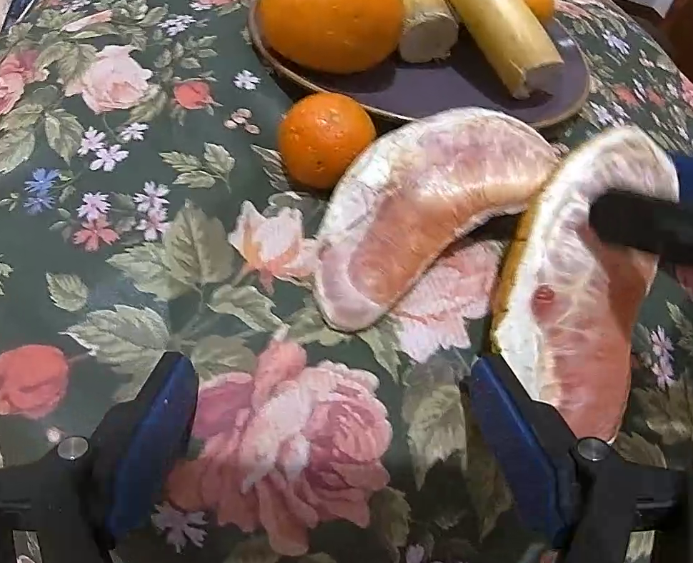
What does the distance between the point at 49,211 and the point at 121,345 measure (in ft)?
0.209

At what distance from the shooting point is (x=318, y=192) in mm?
165

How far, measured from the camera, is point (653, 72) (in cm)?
27.5

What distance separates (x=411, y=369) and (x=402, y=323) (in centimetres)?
1.6

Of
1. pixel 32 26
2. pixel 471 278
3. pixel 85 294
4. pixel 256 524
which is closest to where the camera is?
pixel 256 524

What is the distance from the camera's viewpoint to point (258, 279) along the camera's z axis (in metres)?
0.142

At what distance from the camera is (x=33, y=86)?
15.9 cm

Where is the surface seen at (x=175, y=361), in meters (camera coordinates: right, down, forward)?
(-0.043, 0.021, 0.103)

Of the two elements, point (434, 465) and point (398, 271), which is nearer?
point (434, 465)

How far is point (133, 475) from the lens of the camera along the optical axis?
71mm

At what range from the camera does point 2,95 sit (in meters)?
0.159

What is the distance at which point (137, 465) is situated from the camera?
74mm

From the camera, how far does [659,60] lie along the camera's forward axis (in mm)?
282

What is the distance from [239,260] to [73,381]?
0.223ft

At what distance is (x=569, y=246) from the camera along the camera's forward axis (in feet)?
0.395

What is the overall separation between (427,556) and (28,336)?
13.4 cm

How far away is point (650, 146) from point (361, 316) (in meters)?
0.121

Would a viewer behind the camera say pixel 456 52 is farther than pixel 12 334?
Yes

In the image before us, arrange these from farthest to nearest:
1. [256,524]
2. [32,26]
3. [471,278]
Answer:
[32,26] > [471,278] > [256,524]

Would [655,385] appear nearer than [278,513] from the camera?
No

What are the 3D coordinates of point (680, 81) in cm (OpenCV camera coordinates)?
(30.6, -17.1, 28.1)

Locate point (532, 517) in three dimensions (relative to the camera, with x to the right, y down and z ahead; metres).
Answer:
(0.037, 0.047, 0.072)

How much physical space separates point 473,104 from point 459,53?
45mm
